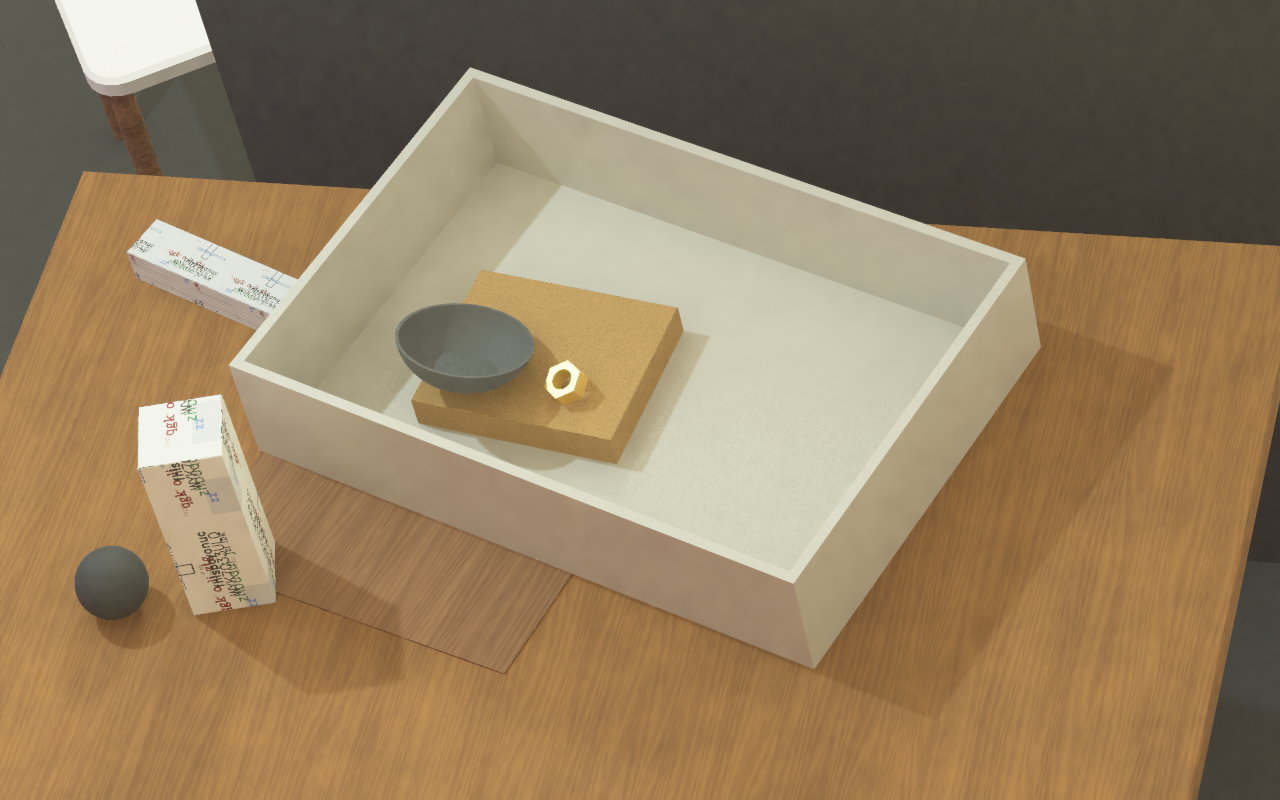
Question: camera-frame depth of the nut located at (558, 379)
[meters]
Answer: 4.67 m.

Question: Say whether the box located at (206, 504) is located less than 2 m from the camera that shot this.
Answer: No.

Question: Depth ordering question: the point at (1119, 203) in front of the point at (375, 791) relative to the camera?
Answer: No.

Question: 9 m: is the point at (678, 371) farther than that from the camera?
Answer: No.

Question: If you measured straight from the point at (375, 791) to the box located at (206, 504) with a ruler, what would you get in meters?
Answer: 0.29 m.

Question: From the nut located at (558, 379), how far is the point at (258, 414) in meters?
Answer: 0.28 m.

